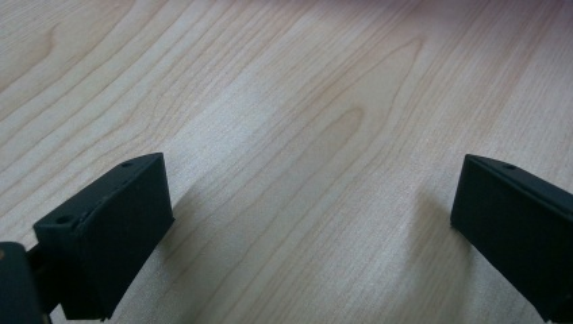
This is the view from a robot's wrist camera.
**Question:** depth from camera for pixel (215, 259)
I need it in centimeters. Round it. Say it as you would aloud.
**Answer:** nine centimetres

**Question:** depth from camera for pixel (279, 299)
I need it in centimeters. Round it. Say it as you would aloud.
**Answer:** nine centimetres

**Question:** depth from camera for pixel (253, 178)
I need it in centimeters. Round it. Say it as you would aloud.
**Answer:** ten centimetres

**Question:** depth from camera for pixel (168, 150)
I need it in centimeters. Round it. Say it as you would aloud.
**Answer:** eleven centimetres

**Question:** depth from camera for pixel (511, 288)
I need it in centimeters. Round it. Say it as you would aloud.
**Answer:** nine centimetres

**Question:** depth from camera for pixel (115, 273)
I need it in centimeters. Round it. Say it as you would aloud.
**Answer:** six centimetres

